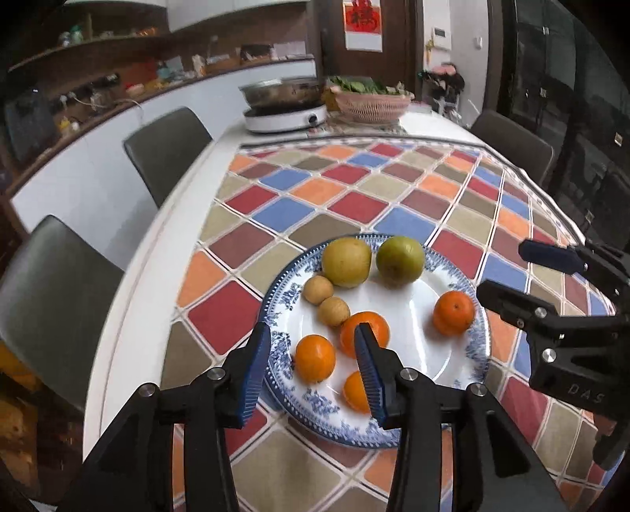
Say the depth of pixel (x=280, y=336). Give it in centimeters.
Somewhere near 20.4cm.
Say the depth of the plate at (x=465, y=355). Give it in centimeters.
Somewhere near 17.5cm.
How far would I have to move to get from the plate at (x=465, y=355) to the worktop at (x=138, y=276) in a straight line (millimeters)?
roughly 405mm
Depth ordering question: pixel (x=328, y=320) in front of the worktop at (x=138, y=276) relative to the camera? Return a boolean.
true
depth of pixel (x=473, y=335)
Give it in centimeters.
About 18.4cm from the camera.
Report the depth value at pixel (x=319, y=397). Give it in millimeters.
That's 168mm.
